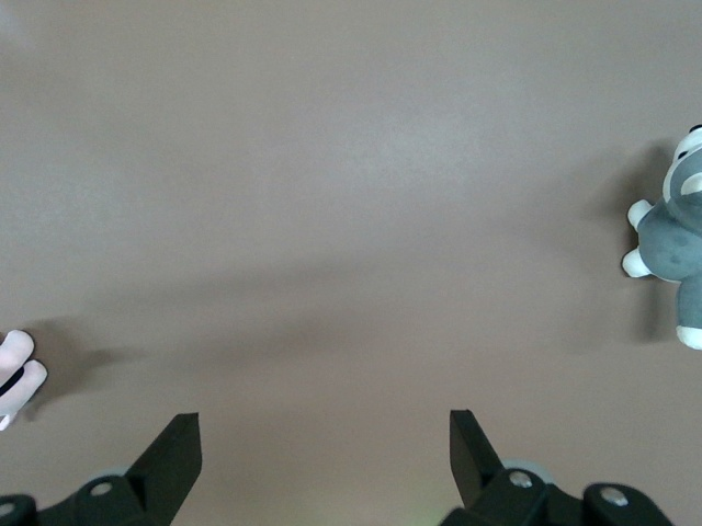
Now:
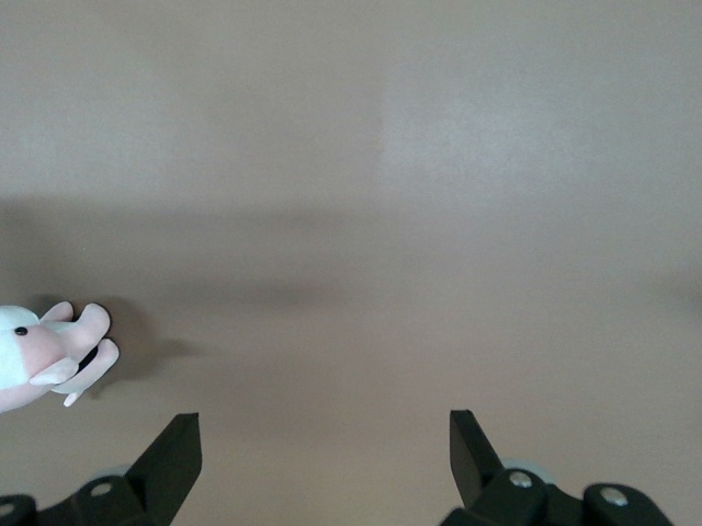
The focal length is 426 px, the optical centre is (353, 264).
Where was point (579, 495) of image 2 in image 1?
on the gripper
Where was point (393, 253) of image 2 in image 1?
[273, 238]
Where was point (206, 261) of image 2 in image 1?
[114, 273]
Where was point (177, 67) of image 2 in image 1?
[59, 109]
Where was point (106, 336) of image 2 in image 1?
[32, 358]
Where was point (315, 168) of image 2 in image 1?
[193, 176]
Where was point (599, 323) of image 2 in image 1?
[459, 268]
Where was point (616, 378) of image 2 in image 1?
[485, 313]
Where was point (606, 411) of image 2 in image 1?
[483, 344]
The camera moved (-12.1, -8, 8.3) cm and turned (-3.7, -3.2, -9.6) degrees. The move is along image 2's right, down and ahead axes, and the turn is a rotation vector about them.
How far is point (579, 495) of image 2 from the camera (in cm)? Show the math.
Same point in image 1: it moves with the camera, so can't triangulate
Depth: about 58.2 cm
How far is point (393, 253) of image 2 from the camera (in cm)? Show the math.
Same point in image 1: (273, 238)
Lens distortion: small
Corrected for the turn = (273, 238) rotated by (3.7, 3.2, 9.6) degrees = (305, 200)
Disparity in x = 305 - 393 = -88 px
Pixels from centre = 305 - 353 = -48 px
Depth = (focal length * move right - pixels from centre * move ahead) / disparity = (426 * (-12.1) - (-48) * 8.3) / (-88) = (-5154.6 - (-398.4)) / (-88) = -4756.2 / (-88) = 54.0 cm
